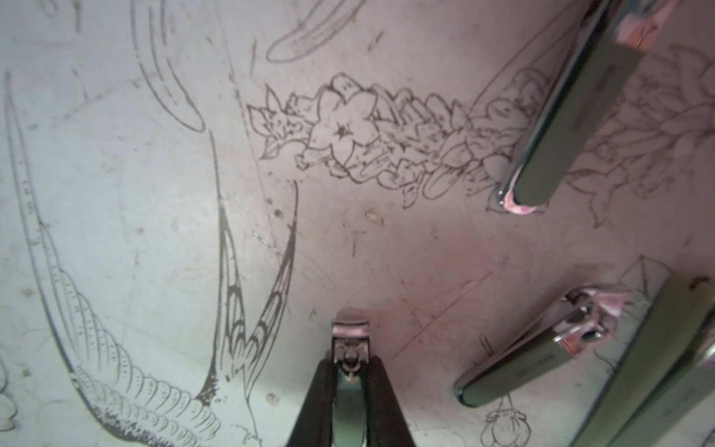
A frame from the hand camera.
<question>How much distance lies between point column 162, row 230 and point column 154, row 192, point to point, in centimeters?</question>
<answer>1.1 cm</answer>
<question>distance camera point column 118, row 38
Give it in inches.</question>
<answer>Point column 118, row 38 sits about 2.6 in away.</answer>
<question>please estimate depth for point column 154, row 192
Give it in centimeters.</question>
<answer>Roughly 7.7 cm.</answer>
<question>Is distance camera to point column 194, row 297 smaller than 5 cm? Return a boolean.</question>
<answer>False</answer>
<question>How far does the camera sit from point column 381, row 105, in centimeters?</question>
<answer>7.1 cm from the camera.</answer>
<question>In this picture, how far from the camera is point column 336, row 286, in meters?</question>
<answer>Roughly 0.087 m from the viewpoint.</answer>
